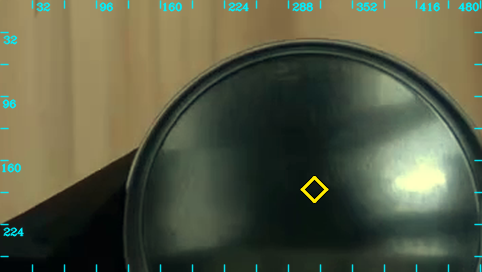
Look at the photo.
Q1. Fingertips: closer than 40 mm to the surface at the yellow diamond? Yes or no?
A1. Yes.

